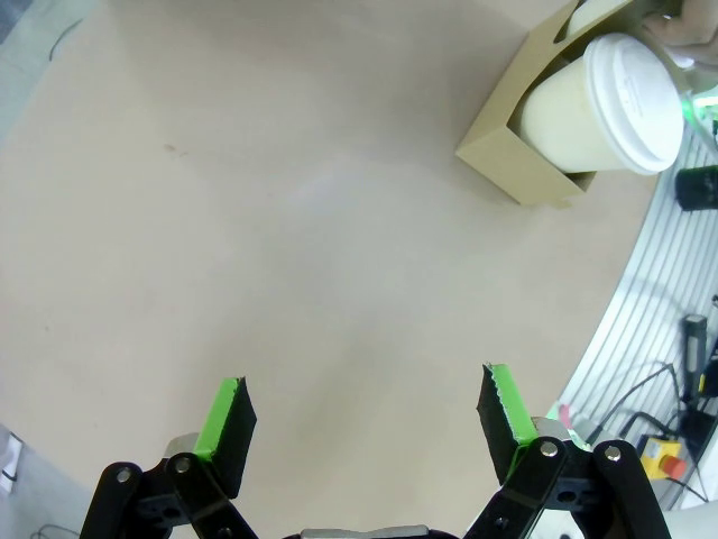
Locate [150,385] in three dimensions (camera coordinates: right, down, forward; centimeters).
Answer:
(-17.4, 9.2, 30.3)

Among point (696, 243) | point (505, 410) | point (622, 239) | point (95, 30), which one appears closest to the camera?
point (505, 410)

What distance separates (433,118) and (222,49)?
19.2cm

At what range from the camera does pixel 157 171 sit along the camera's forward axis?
0.965 feet

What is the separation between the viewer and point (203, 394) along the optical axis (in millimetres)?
311

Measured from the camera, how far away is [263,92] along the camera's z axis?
0.305m

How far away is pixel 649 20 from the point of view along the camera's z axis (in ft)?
0.547

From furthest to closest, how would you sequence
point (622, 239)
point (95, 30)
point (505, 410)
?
point (622, 239) > point (95, 30) > point (505, 410)

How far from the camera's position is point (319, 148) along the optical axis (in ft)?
1.039

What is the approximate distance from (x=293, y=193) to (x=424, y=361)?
0.178 meters

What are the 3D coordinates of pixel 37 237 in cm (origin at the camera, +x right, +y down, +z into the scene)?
(-28.0, -3.3, 27.6)

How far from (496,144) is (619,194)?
8.14 inches

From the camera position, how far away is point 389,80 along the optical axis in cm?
32.3

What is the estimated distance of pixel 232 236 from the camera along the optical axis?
1.014ft

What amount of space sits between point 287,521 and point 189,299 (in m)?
0.224

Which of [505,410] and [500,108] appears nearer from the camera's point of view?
[505,410]

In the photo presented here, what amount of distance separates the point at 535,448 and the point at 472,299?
264 mm

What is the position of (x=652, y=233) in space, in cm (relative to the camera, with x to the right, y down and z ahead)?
(49.9, -7.2, 56.3)

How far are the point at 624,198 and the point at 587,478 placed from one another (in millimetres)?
396

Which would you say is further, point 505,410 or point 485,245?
point 485,245

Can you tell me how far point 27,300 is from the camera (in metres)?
0.276

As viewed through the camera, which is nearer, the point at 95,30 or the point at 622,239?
the point at 95,30

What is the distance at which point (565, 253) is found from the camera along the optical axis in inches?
14.31
